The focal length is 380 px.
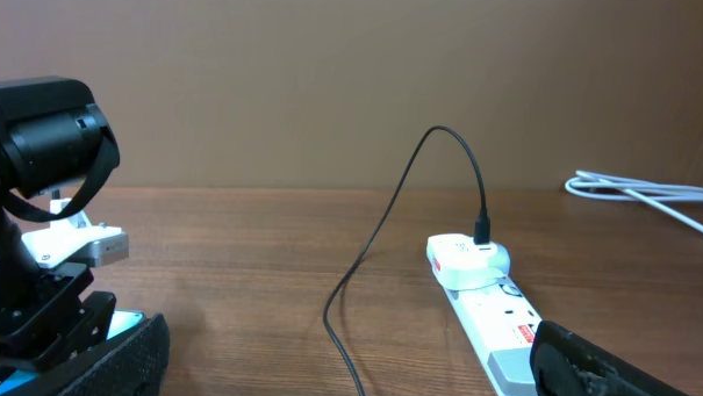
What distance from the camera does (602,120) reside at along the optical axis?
0.584m

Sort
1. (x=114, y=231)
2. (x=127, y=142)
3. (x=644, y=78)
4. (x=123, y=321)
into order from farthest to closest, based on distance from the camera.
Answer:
1. (x=127, y=142)
2. (x=644, y=78)
3. (x=123, y=321)
4. (x=114, y=231)

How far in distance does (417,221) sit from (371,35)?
278 mm

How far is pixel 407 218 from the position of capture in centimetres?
54.8

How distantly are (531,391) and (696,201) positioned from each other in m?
0.532

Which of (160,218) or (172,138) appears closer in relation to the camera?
(160,218)

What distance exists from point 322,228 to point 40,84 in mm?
354

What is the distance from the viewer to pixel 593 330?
0.346m

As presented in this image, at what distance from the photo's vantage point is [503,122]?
1.950 ft

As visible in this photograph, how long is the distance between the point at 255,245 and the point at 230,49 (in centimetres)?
30.3

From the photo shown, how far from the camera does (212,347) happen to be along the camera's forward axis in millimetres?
334

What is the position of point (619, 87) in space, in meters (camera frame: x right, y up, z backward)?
(0.403, 0.166, -0.562)

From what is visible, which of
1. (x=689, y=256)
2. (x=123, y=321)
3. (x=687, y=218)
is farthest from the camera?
(x=687, y=218)

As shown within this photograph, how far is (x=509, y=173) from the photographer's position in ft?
2.071

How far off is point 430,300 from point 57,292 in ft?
1.023

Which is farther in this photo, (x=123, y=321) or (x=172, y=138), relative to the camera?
(x=172, y=138)

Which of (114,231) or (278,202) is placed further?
(278,202)

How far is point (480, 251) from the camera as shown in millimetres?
363

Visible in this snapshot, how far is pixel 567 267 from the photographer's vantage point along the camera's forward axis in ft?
1.431

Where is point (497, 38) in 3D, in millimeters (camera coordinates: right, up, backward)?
(211, 230, -542)

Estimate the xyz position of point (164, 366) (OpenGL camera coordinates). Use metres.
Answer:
(-0.047, -0.042, -0.094)

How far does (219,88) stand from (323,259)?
0.333m

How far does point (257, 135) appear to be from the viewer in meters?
0.625
